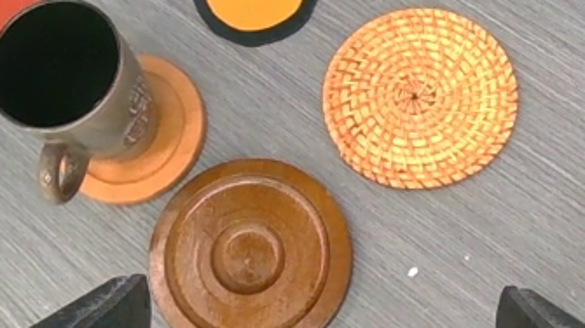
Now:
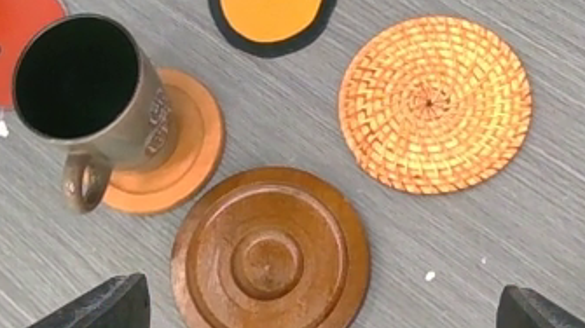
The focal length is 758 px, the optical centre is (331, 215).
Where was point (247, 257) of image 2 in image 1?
[227, 250]
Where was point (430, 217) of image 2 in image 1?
[413, 212]
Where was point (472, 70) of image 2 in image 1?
[458, 64]
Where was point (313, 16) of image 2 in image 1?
[298, 4]
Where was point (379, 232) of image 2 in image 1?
[362, 227]
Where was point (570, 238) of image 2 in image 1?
[554, 236]
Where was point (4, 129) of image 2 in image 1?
out of view
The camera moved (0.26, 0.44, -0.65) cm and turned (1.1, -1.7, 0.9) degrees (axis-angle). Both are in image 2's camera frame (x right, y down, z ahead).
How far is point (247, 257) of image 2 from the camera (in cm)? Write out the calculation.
In image 1: (227, 250)
Lens distortion: small
Without the rotation = (227, 250) rotated by (-1.1, 1.7, -0.9) degrees = (250, 266)
Parallax in y = 266 - 257 = 9 px, too small to triangulate
Depth ≈ 41.3 cm
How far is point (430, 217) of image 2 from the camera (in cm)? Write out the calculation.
In image 1: (413, 212)
Lens distortion: small
Without the rotation = (413, 212) rotated by (-1.1, 1.7, -0.9) degrees = (436, 225)
Parallax in y = 225 - 217 = 8 px, too small to triangulate
Depth ≈ 41.1 cm
